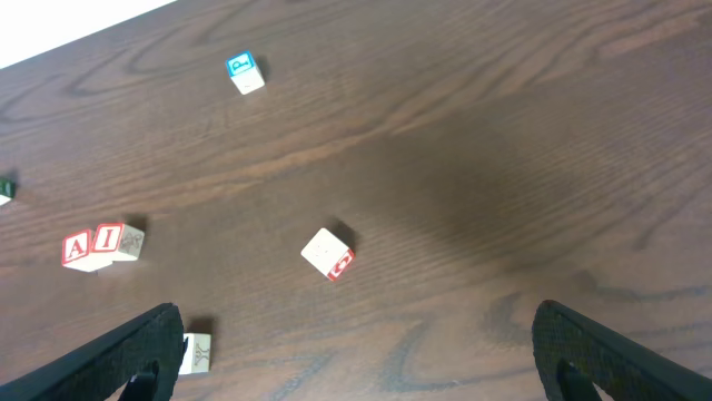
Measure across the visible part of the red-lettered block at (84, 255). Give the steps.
Actual size ≈ 4.1 cm
Opposite edges: (76, 233), (90, 271)
Apparent size = √((90 - 76)² + (271 - 233)²) = 40 px
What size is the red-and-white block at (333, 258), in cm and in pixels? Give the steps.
Actual size ≈ 3.8 cm
Opposite edges: (312, 240), (345, 268)
Apparent size = √((345 - 312)² + (268 - 240)²) = 43 px
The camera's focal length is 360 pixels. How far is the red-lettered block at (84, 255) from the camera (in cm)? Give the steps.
Distance from the camera = focal length · actual size / apparent size = 360 · 4.1 / 40 = 36.9 cm
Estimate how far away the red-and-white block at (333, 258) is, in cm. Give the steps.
Distance from the camera = focal length · actual size / apparent size = 360 · 3.8 / 43 = 31.8 cm
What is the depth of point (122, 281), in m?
0.360
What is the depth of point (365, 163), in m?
0.361
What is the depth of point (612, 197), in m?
0.303
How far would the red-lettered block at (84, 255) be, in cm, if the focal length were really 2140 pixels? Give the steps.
Distance from the camera = focal length · actual size / apparent size = 2140 · 4.1 / 40 = 219.3 cm
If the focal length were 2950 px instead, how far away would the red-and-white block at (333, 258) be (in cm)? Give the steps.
Distance from the camera = focal length · actual size / apparent size = 2950 · 3.8 / 43 = 260.7 cm
